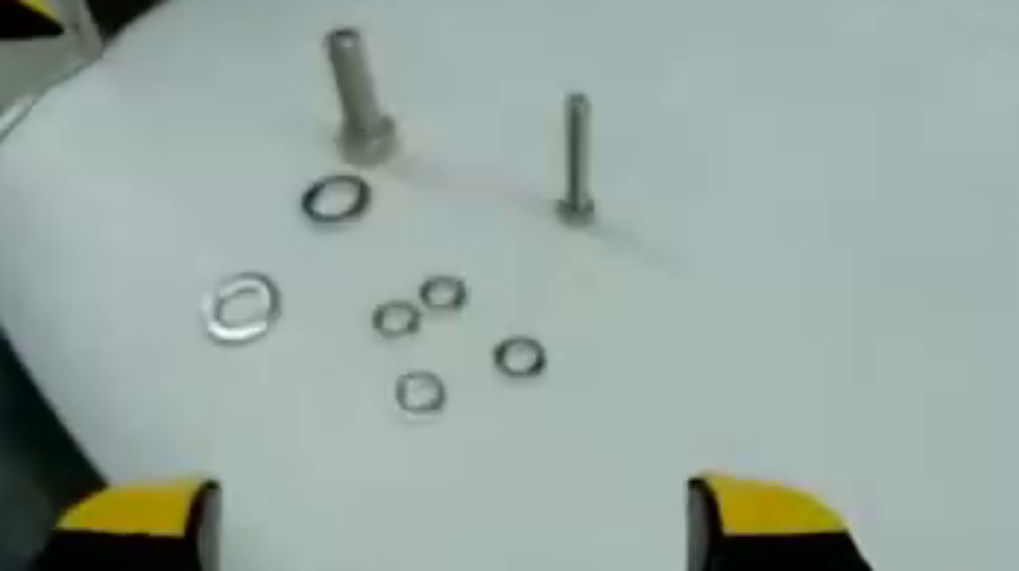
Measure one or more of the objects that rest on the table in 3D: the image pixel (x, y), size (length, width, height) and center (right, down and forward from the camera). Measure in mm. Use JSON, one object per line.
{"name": "metal bolt", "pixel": [578, 206], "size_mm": [16, 7, 58], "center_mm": [28, -48, 249]}

